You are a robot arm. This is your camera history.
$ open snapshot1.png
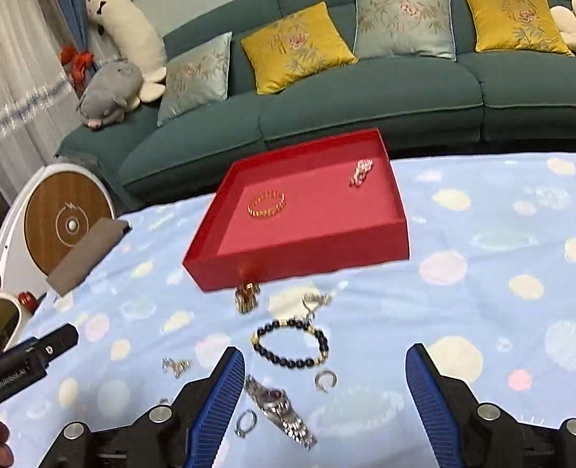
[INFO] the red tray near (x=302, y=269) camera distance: 32.3 cm
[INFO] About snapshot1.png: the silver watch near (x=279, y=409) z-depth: 22.0 cm
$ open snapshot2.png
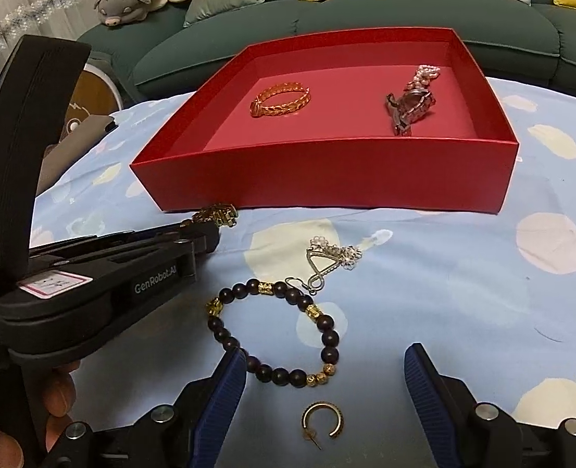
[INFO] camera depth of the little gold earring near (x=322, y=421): 11.5 cm
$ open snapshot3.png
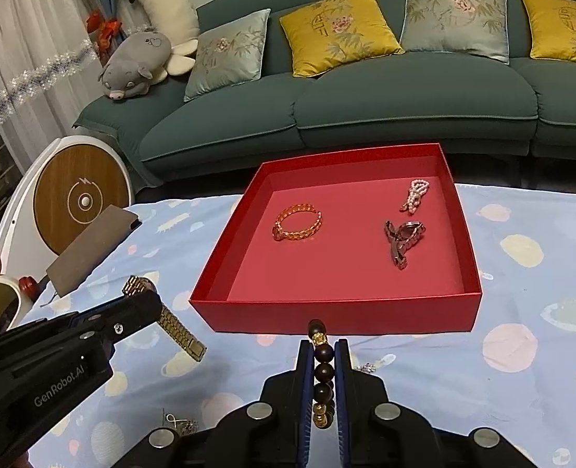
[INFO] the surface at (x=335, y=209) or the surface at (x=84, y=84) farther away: the surface at (x=84, y=84)
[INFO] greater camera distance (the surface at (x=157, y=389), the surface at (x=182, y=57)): the surface at (x=182, y=57)
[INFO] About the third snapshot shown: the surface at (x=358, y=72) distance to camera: 93.0 cm
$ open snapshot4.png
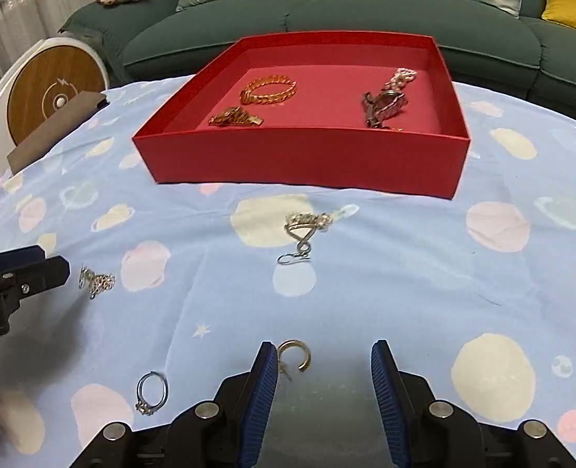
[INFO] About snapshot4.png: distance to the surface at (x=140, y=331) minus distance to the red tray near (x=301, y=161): -3.5 cm
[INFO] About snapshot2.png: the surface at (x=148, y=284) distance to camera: 10.0 cm
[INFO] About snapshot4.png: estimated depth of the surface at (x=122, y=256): 21.5 cm
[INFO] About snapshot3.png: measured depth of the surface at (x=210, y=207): 48.4 cm
